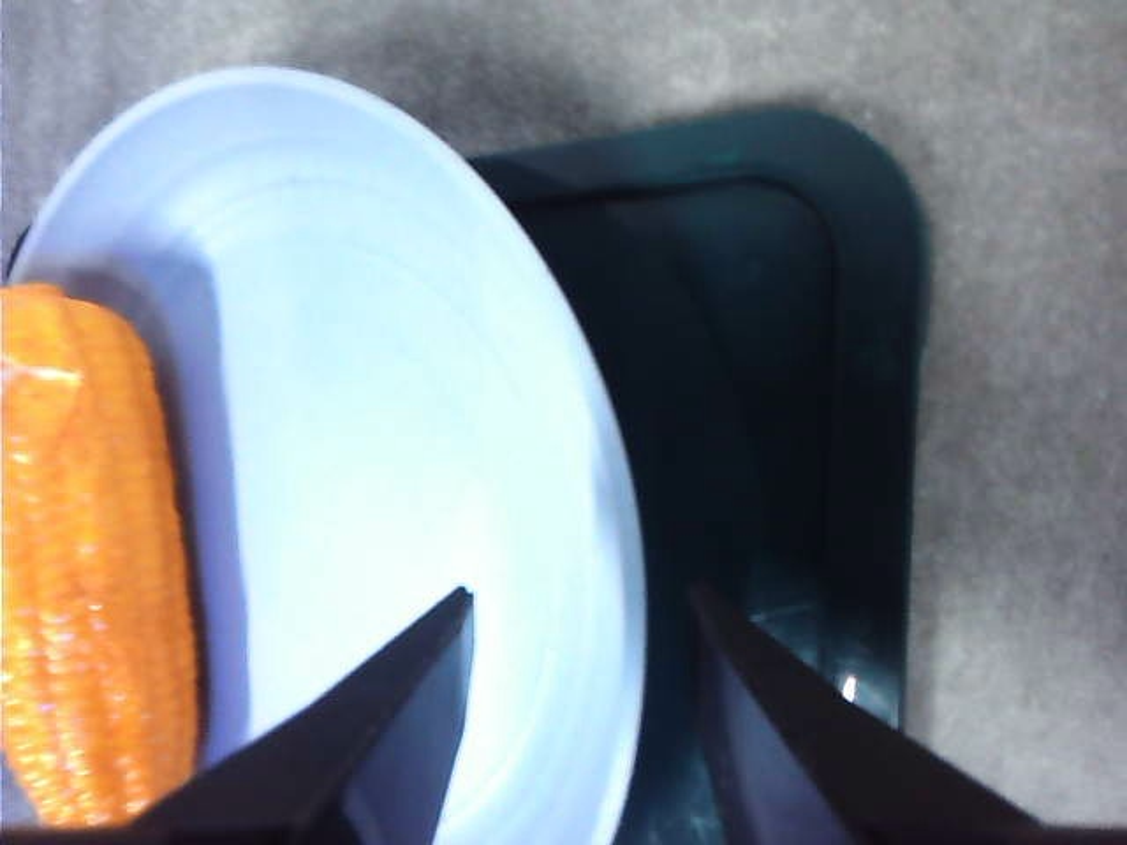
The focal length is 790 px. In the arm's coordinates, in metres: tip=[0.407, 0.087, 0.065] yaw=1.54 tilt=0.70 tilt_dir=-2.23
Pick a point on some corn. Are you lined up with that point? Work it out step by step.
Corn: at (99, 703)
Going straight down, the gripper lands at: (603, 604)
Gap right in the picture: about -0.119 m
Gap up in the picture: about -0.035 m
Picture right, in the arm's axes = (cos(yaw), sin(yaw)) = (cos(1.54), sin(1.54)) = (0.031, 1.000)
Picture up, in the arm's axes = (-sin(yaw), cos(yaw)) = (-1.000, 0.031)
Move = gap right * picture right + gap up * picture up = -0.119 * (0.031, 1.000) + (-0.035) * (-1.000, 0.031) = (0.031, -0.120) m
Goal = tip + move = (0.407, 0.087) + (0.031, -0.120) = (0.438, -0.033) m
Distance to move = sqrt(0.031^2 + (-0.120)^2) = 0.124 m
Lined up (within 0.02 m)? 0.124 >= 0.02, so no
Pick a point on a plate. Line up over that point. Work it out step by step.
Plate: at (393, 423)
Going straight down, the gripper lands at: (603, 604)
Gap right in the picture: about -0.061 m
Gap up in the picture: about 0.029 m
Picture right, in the arm's axes = (cos(yaw), sin(yaw)) = (cos(1.54), sin(1.54)) = (0.031, 1.000)
Picture up, in the arm's axes = (-sin(yaw), cos(yaw)) = (-1.000, 0.031)
Move = gap right * picture right + gap up * picture up = -0.061 * (0.031, 1.000) + 0.029 * (-1.000, 0.031) = (-0.031, -0.060) m
Goal = tip + move = (0.407, 0.087) + (-0.031, -0.060) = (0.376, 0.027) m
Distance to move = sqrt((-0.031)^2 + (-0.060)^2) = 0.068 m
Lined up to begin with (within 0.02 m)? 0.068 >= 0.02, so no
